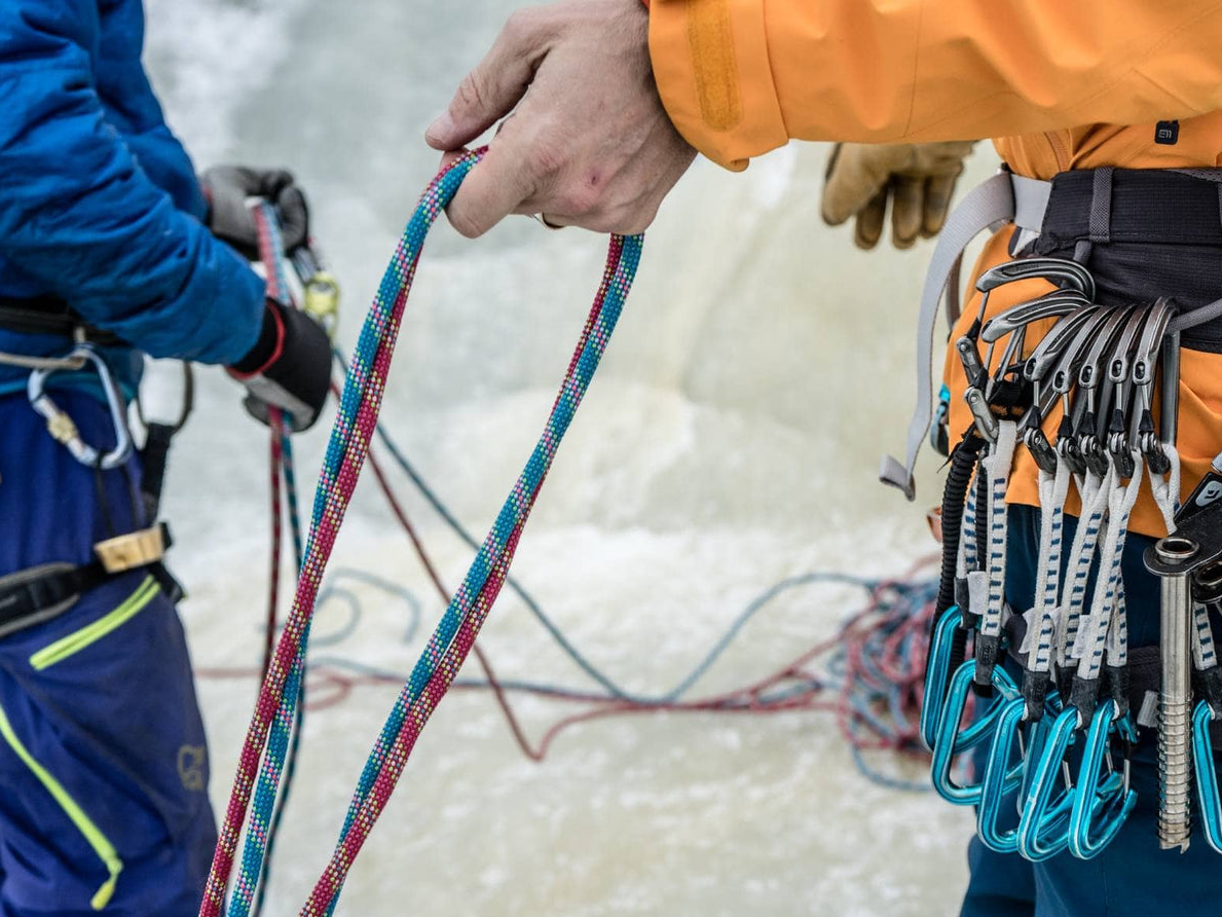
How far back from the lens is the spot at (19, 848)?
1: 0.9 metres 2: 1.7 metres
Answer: 2
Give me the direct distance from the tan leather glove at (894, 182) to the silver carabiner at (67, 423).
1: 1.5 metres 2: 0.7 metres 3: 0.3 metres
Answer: 2
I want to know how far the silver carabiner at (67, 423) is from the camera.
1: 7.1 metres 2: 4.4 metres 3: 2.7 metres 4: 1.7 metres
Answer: 4
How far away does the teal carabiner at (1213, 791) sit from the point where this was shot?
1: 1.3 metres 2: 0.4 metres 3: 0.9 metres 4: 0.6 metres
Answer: 1
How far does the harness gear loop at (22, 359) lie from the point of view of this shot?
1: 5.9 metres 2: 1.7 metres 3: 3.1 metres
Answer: 2
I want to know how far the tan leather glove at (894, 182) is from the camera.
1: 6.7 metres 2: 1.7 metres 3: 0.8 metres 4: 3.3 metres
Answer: 2
